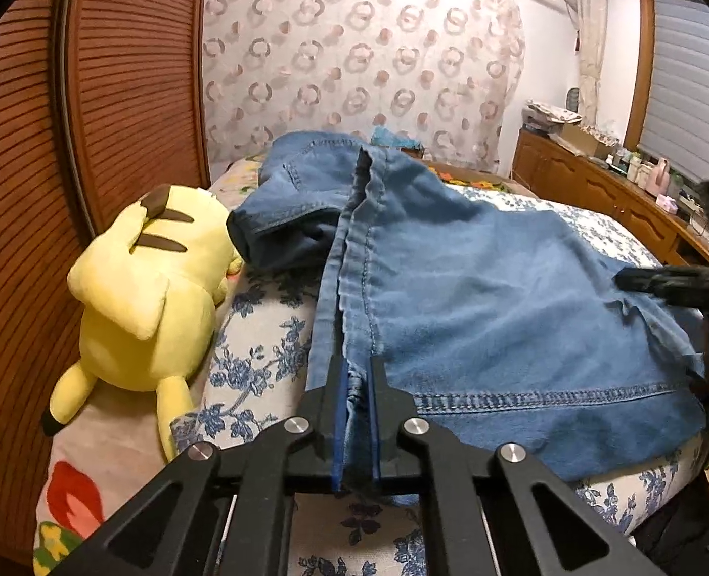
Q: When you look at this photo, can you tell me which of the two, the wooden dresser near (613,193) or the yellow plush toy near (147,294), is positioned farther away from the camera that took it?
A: wooden dresser
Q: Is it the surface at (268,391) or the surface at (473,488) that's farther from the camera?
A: surface at (268,391)
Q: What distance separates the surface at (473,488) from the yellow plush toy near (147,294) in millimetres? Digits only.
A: 391
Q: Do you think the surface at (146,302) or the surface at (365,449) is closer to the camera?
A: surface at (365,449)
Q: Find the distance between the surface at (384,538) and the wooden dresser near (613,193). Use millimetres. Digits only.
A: 1803
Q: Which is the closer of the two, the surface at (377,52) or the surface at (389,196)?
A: surface at (389,196)
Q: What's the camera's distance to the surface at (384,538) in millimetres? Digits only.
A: 109
